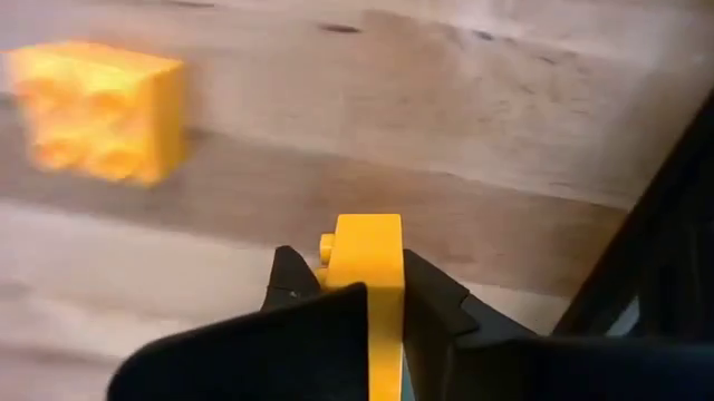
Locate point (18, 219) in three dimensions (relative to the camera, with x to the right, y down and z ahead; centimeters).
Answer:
(-13.5, 0.7, 14.1)

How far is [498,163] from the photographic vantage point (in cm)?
11.8

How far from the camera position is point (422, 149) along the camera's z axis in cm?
11.7

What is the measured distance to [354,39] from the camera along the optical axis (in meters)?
0.101

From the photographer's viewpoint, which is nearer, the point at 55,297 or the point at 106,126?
the point at 106,126

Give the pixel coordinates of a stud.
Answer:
[325, 241]

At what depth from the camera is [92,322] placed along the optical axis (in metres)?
0.172

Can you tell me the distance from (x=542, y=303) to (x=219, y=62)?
0.493ft

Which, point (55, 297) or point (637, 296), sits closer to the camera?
point (637, 296)

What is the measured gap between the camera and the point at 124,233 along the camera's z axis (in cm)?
14.2

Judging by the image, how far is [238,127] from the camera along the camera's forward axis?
116 mm

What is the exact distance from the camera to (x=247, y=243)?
14.1 cm

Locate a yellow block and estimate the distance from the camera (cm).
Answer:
[368, 267], 8.9 cm

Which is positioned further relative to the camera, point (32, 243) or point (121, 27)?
point (32, 243)

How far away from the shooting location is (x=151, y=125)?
9.7 centimetres

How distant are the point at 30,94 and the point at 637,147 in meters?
0.171

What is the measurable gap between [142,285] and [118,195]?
4.6cm

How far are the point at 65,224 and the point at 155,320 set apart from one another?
5.8cm

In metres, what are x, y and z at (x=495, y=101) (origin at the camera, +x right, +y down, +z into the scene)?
(0.039, -0.030, 0.108)
